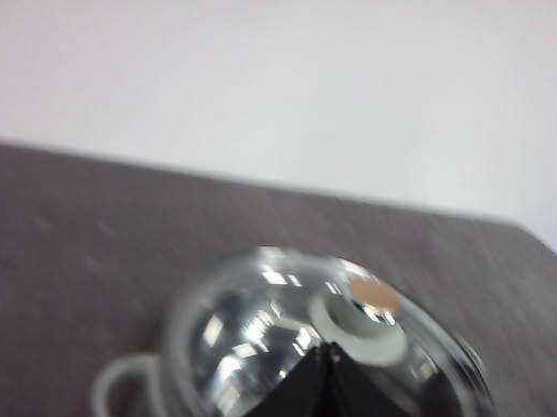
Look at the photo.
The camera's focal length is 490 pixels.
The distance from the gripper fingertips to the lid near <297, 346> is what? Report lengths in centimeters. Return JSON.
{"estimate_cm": 26.1}
